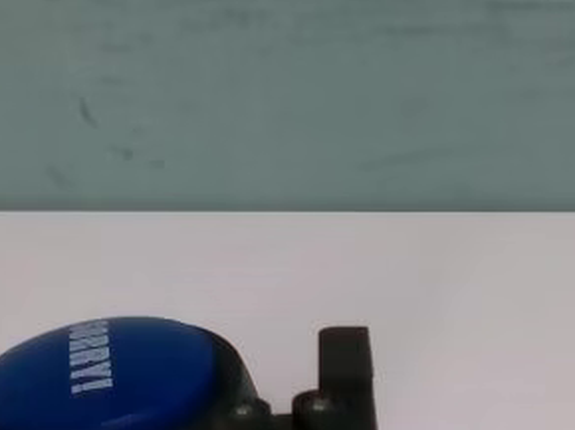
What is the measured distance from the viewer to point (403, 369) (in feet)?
1.25

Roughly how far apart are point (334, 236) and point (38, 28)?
0.16 meters

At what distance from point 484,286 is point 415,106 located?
0.318 ft

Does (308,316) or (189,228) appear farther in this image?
(189,228)

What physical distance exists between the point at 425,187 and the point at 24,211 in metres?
0.19

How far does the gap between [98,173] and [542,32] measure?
21.1 cm

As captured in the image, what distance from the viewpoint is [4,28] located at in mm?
538

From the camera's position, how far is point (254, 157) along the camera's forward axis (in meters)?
0.53

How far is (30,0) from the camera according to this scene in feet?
1.74

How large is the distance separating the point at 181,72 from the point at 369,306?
0.15 m

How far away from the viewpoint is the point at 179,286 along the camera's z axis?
463mm

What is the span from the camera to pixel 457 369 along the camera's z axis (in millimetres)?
377

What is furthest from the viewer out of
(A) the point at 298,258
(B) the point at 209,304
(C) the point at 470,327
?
(A) the point at 298,258

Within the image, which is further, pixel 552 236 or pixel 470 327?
pixel 552 236

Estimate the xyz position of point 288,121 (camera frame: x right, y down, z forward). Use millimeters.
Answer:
(0, -40, 515)

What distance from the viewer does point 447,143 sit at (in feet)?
1.63

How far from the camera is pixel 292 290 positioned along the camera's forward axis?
44.7 cm

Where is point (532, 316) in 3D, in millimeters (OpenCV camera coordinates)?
(83, 34, 406)

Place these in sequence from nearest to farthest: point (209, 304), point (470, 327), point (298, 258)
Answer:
point (470, 327) → point (209, 304) → point (298, 258)

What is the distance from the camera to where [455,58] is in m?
0.48

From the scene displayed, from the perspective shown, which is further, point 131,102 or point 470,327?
point 131,102

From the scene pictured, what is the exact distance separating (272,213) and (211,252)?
4.6cm

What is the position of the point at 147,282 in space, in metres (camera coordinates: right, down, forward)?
(-0.055, 0.026, 0.471)
